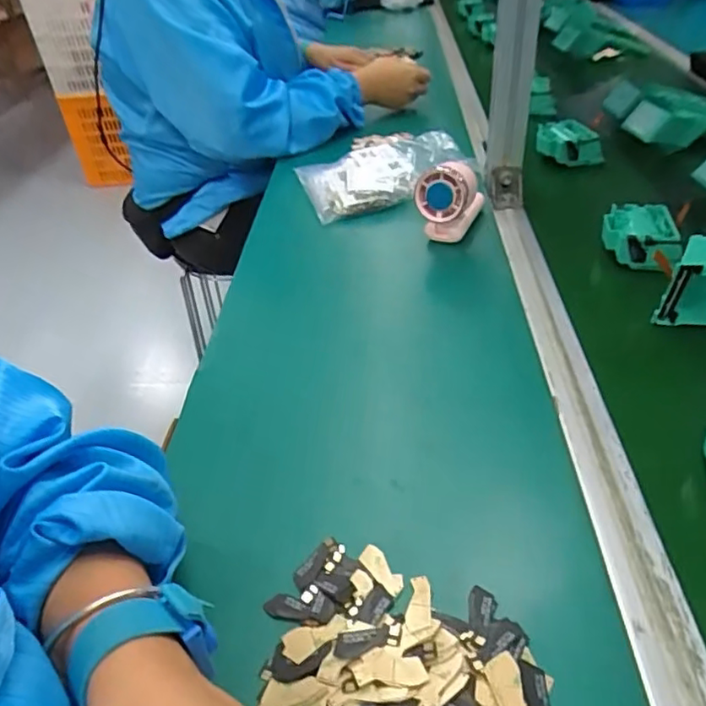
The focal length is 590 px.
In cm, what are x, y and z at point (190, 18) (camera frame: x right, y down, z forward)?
(-22.6, -46.6, 81.8)

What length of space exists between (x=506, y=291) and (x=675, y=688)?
381mm

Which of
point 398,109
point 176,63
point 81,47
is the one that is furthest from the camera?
point 81,47

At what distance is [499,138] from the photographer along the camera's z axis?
852mm

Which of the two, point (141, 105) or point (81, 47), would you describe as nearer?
point (141, 105)

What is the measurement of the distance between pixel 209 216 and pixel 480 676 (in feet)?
2.960

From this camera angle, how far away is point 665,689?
29.8 cm

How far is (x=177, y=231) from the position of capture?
1.092 metres

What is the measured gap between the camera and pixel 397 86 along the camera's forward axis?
3.344 feet

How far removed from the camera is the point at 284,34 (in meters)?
1.013

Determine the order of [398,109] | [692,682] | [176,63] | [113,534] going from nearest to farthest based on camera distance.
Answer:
[113,534], [692,682], [176,63], [398,109]

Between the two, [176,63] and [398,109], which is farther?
[398,109]

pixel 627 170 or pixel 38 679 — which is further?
pixel 627 170

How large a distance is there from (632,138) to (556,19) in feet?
3.147

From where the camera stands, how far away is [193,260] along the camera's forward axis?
115.8cm

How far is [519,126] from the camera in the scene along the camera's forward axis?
75.6 cm

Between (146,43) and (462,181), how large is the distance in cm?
55.0

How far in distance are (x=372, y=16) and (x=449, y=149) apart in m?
1.189

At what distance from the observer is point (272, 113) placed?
2.890ft

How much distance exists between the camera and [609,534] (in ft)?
1.205

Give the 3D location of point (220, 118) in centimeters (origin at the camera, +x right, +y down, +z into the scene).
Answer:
(-19.5, -34.6, 86.9)

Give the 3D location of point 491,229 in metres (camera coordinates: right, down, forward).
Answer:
(0.164, -0.147, 0.701)

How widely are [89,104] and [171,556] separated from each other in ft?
8.154
